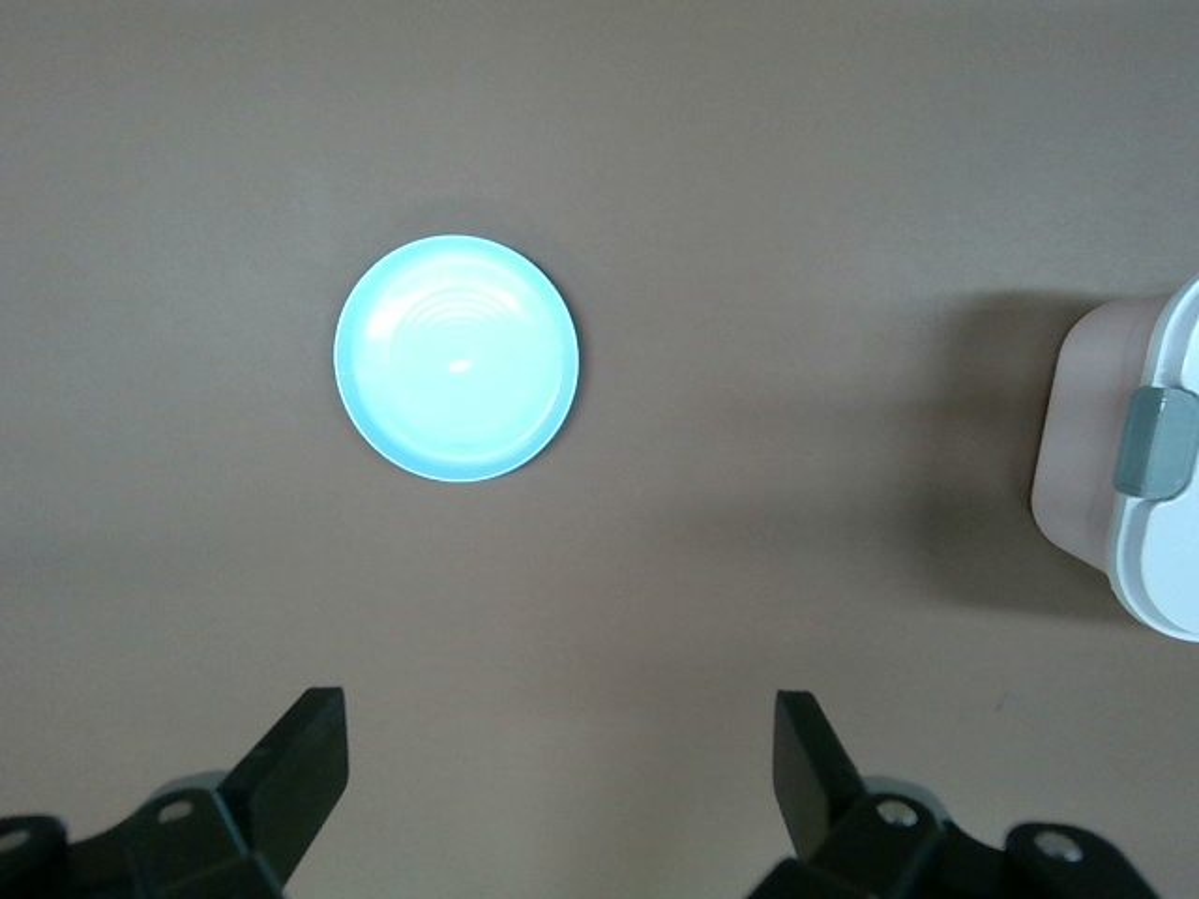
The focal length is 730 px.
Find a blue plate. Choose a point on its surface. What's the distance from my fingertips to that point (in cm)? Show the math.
Where the fingertips would meet: pixel (560, 731), depth ≈ 16.4 cm
Blue plate: pixel (456, 345), depth ≈ 55.8 cm
Forward = object depth - fingertip depth = 55.8 - 16.4 = 39.4 cm
Right of the fingertips ≈ -10.4 cm
Down from the fingertips ≈ -14.8 cm
Straight-line distance = sqrt(forward^2 + right^2 + down^2) = sqrt(39.4^2 + (-10.4)^2 + (-14.8)^2) = 43.4 cm
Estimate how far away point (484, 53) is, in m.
0.532
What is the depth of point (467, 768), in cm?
61.9
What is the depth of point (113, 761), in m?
0.621
